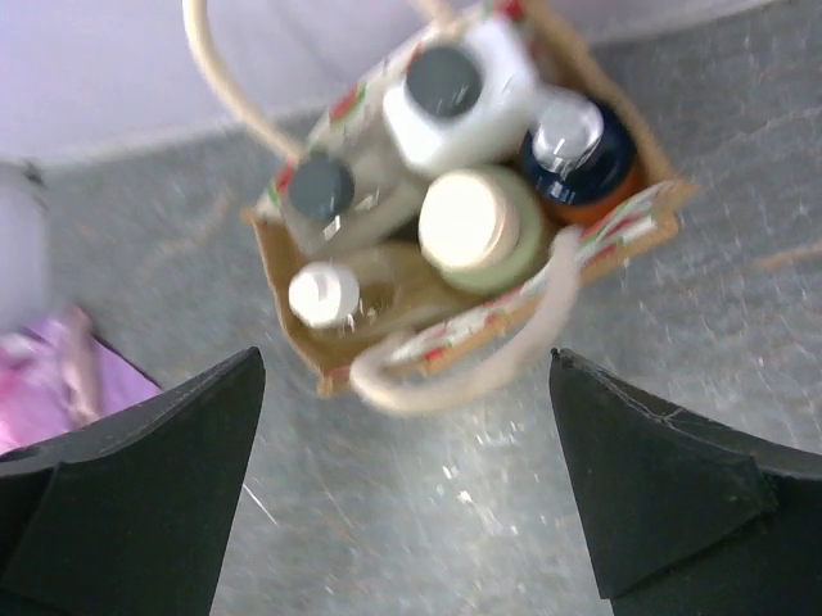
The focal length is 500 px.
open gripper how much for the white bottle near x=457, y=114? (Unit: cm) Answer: ~7.5 cm
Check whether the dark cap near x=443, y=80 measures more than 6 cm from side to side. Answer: No
